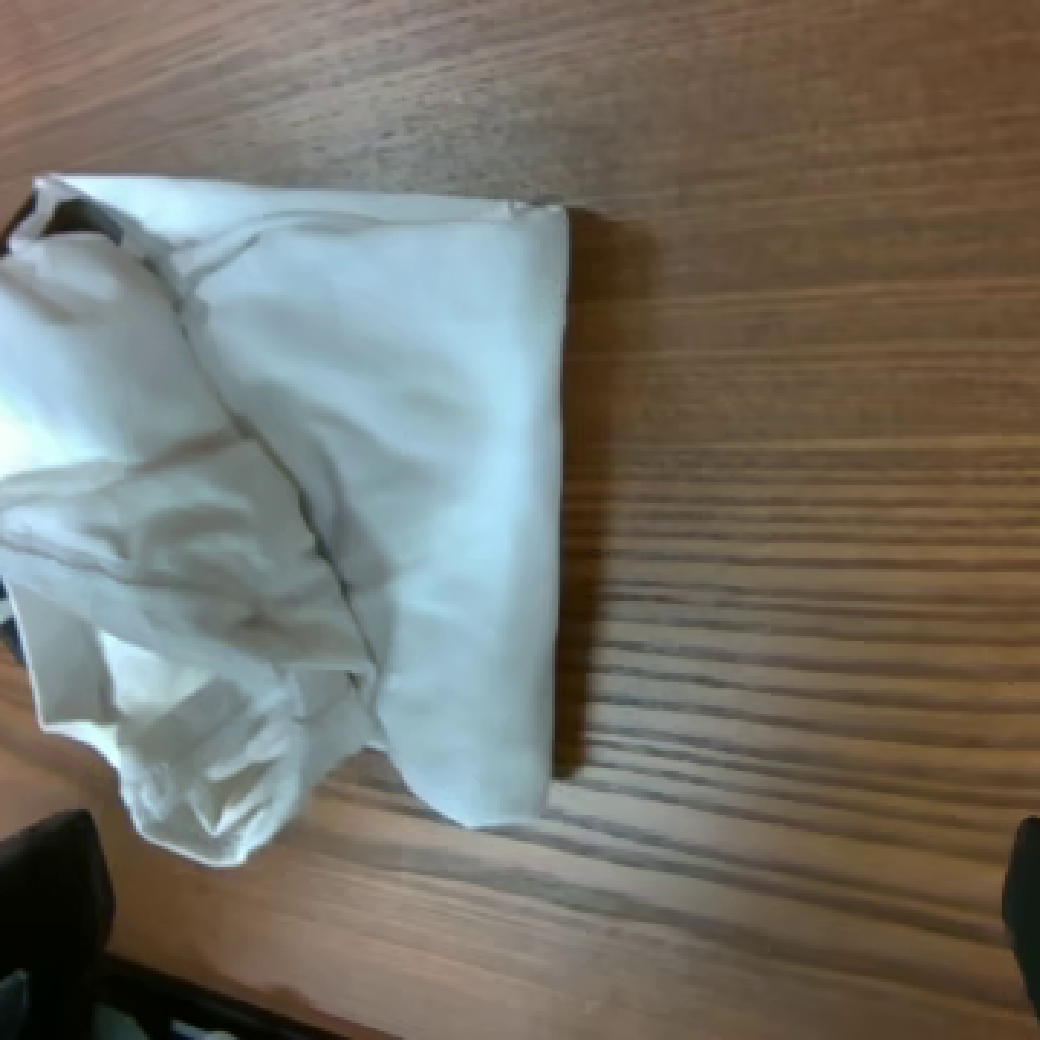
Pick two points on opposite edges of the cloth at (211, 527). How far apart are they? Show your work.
Real span ≈ 18.8 cm
Endpoints: (202, 859), (221, 183)
Apparent span = √((221 - 202)² + (859 - 183)²) = 676 px
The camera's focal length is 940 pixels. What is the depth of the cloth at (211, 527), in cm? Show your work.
Depth = focal length × real span / apparent span = 940 × 18.8 / 676 = 26.1 cm
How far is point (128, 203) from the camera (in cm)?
25.8
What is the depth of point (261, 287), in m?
0.232
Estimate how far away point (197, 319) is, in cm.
24.2
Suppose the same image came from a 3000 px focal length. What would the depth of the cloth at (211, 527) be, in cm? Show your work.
Depth = focal length × real span / apparent span = 3000 × 18.8 / 676 = 83.4 cm
